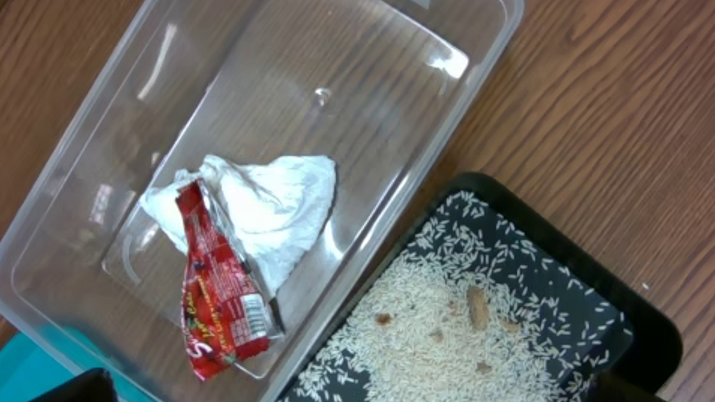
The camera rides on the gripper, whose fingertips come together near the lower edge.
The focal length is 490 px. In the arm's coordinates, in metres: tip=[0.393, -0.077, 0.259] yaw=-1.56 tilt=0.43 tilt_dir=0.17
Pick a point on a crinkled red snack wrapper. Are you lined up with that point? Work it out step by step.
Crinkled red snack wrapper: at (227, 317)
Where the gripper would land: (376, 265)
Error right in the image: about -0.104 m
Error up in the image: about -0.036 m
Image right, in the arm's axes = (cos(yaw), sin(yaw)) = (cos(-1.56), sin(-1.56)) = (0.011, -1.000)
Image up, in the arm's axes = (-sin(yaw), cos(yaw)) = (1.000, 0.011)
Move = error right * image right + error up * image up = -0.104 * (0.011, -1.000) + (-0.036) * (1.000, 0.011) = (-0.037, 0.104) m
Goal = tip + move = (0.393, -0.077) + (-0.037, 0.104) = (0.356, 0.027) m
Distance to move = sqrt((-0.037)^2 + 0.104^2) = 0.110 m
Lined up (within 0.02 m)? 0.110 >= 0.02, so no
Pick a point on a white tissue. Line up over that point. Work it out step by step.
White tissue: at (273, 197)
Where the gripper would land: (376, 265)
Error right in the image: about -0.072 m
Error up in the image: about 0.049 m
Image right, in the arm's axes = (cos(yaw), sin(yaw)) = (cos(-1.56), sin(-1.56)) = (0.011, -1.000)
Image up, in the arm's axes = (-sin(yaw), cos(yaw)) = (1.000, 0.011)
Move = error right * image right + error up * image up = -0.072 * (0.011, -1.000) + 0.049 * (1.000, 0.011) = (0.048, 0.073) m
Goal = tip + move = (0.393, -0.077) + (0.048, 0.073) = (0.441, -0.004) m
Distance to move = sqrt(0.048^2 + 0.073^2) = 0.087 m
Lined up before the move (within 0.02 m)? 0.087 >= 0.02, so no
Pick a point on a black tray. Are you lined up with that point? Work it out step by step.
Black tray: at (646, 363)
Where the gripper would land: (376, 265)
Error right in the image: about 0.181 m
Error up in the image: about -0.062 m
Image right, in the arm's axes = (cos(yaw), sin(yaw)) = (cos(-1.56), sin(-1.56)) = (0.011, -1.000)
Image up, in the arm's axes = (-sin(yaw), cos(yaw)) = (1.000, 0.011)
Move = error right * image right + error up * image up = 0.181 * (0.011, -1.000) + (-0.062) * (1.000, 0.011) = (-0.060, -0.182) m
Goal = tip + move = (0.393, -0.077) + (-0.060, -0.182) = (0.333, -0.259) m
Distance to move = sqrt((-0.060)^2 + (-0.182)^2) = 0.192 m
Lined up (within 0.02 m)? 0.192 >= 0.02, so no
